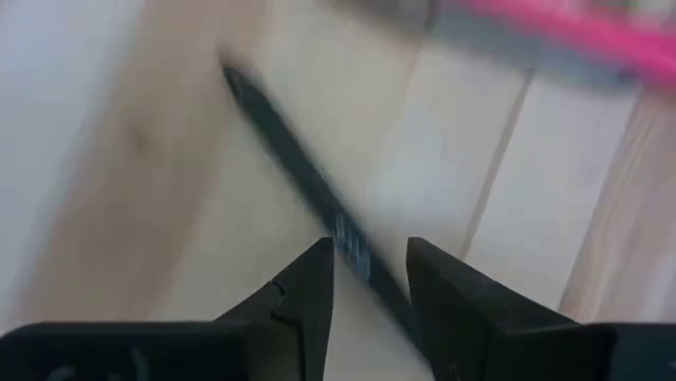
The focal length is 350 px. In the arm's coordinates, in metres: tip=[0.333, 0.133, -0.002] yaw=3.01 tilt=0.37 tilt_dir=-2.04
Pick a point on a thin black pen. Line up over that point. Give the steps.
Thin black pen: pixel (307, 179)
Where the gripper would land: (364, 245)
Offset right in the image ≈ -0.020 m
Offset up in the image ≈ 0.024 m
Image right, in the arm's axes = (cos(yaw), sin(yaw)) = (cos(3.01), sin(3.01)) = (-0.991, 0.131)
Image up, in the arm's axes = (-sin(yaw), cos(yaw)) = (-0.131, -0.991)
Move = offset right × image right + offset up × image up = -0.020 × (-0.991, 0.131) + 0.024 × (-0.131, -0.991) = (0.017, -0.026) m
Target = tip + move = (0.333, 0.133) + (0.017, -0.026) = (0.350, 0.107) m
Length of the move = √(0.017² + (-0.026)²) = 0.031 m
Already lined up (within 0.02 m)? 0.031 ≥ 0.02, so no
